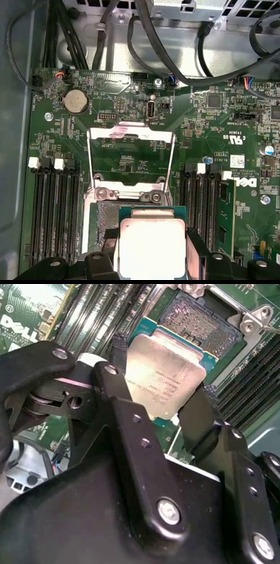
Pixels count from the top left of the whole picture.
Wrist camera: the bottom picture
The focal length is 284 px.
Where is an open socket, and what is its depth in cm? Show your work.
Location: (202, 322)
Opposite edges: (168, 306), (234, 346)
Apparent span = √((234 − 168)² + (346 − 306)²) = 77 px
Real span ≈ 5.1 cm
Depth = focal length × real span / apparent span = 284 × 5.1 / 77 = 18.8 cm
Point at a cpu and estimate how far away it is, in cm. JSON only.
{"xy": [164, 379], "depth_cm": 14.7}
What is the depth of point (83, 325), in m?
0.182
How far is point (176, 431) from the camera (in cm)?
23.0
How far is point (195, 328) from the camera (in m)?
0.181
